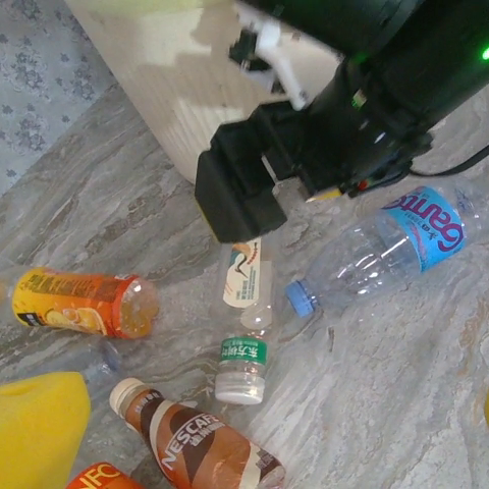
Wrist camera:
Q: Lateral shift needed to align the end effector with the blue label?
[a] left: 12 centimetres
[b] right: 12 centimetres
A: [b] right: 12 centimetres
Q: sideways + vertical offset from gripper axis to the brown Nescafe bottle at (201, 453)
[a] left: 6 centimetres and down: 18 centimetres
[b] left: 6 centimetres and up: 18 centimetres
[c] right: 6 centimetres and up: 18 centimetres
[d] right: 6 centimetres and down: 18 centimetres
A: [a] left: 6 centimetres and down: 18 centimetres
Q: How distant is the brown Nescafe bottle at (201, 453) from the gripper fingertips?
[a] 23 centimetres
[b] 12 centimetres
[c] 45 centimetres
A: [a] 23 centimetres
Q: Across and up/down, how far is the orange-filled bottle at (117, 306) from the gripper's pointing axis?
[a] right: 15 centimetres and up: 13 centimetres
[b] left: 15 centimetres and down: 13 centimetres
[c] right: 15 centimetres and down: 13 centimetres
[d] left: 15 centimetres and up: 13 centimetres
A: [b] left: 15 centimetres and down: 13 centimetres
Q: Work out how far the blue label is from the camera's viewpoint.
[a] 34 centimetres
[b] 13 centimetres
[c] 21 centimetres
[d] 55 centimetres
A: [a] 34 centimetres
